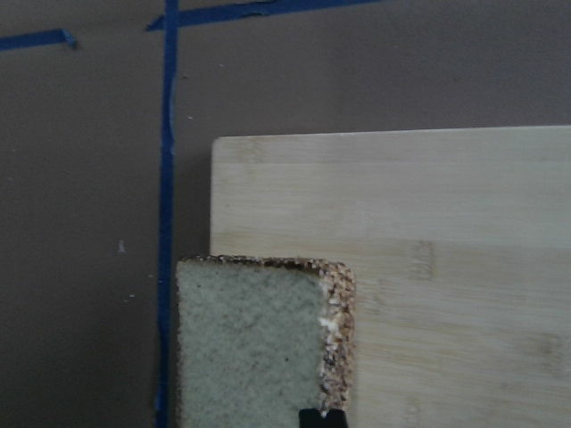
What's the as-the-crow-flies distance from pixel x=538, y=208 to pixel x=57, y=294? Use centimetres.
31 cm
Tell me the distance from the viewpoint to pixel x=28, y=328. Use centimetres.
30 cm
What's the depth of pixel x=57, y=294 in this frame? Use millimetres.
296 mm
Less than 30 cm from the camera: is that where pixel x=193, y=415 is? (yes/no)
Yes
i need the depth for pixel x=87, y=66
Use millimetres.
294 mm
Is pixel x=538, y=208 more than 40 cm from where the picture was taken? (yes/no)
No
